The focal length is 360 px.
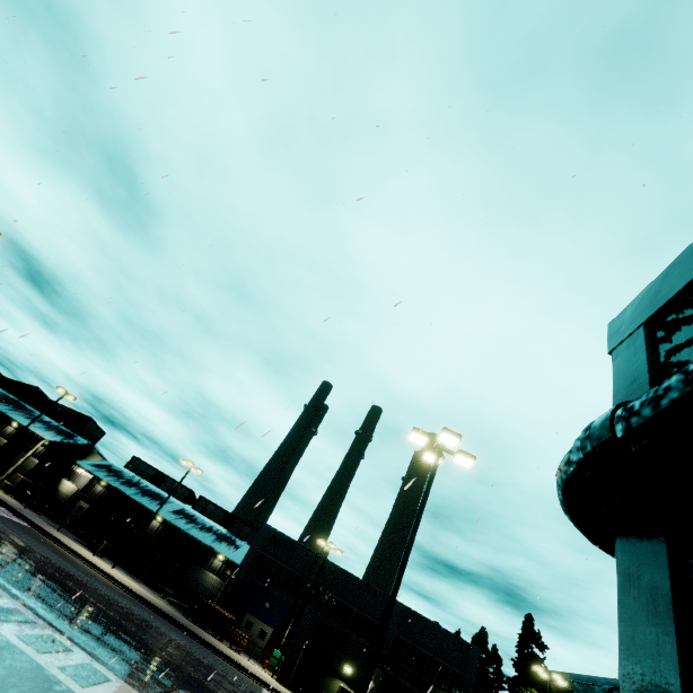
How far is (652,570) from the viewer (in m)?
4.69

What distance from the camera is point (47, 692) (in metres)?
7.26

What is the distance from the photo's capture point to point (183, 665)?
52.4 feet

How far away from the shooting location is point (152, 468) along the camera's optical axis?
5224 centimetres

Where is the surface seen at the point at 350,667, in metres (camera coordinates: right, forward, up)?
(0.26, 27.86, -24.74)

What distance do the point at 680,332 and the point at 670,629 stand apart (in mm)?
4786

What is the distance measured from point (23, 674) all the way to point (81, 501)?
49103mm

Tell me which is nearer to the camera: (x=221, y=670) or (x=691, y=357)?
(x=691, y=357)

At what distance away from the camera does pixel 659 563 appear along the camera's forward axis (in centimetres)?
464

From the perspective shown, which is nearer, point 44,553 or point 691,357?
point 691,357

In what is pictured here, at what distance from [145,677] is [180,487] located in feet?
146

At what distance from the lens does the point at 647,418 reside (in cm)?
441

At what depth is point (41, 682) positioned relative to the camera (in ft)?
24.5

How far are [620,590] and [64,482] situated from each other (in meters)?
56.0

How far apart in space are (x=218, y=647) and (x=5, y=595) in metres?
19.6

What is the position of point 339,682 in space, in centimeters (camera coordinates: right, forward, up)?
(-60, 2735, -2540)

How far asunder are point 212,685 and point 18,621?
1015cm

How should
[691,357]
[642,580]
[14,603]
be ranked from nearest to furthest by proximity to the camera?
1. [642,580]
2. [691,357]
3. [14,603]

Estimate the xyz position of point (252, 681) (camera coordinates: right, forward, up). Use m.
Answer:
(-6.00, 22.83, -21.20)

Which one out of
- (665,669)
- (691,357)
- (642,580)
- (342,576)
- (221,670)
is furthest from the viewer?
(342,576)

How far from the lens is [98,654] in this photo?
11.0 meters

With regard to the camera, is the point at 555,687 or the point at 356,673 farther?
the point at 555,687

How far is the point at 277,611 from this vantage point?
35747 mm
